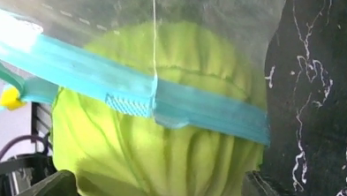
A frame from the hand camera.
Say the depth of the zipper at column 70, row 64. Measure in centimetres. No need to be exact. I'd say 12 cm.
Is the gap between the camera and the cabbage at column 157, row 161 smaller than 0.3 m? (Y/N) Y
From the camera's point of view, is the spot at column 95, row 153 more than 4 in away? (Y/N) Y
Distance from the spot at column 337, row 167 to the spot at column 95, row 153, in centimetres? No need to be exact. Approximately 17 cm.
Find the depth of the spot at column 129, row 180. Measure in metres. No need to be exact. Around 0.14 m.
